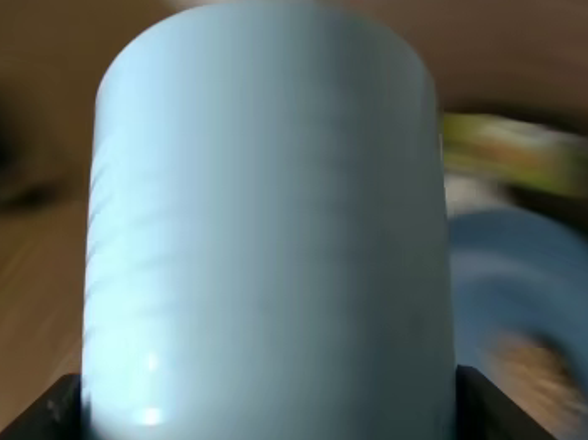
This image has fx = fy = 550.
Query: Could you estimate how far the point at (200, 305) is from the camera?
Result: 0.072 meters
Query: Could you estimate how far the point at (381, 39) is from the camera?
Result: 0.086 meters
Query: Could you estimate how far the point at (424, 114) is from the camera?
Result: 0.091 meters
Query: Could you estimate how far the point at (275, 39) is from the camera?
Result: 0.080 meters
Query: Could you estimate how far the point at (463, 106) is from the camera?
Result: 0.514 meters
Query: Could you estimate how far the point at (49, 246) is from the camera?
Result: 0.903 meters
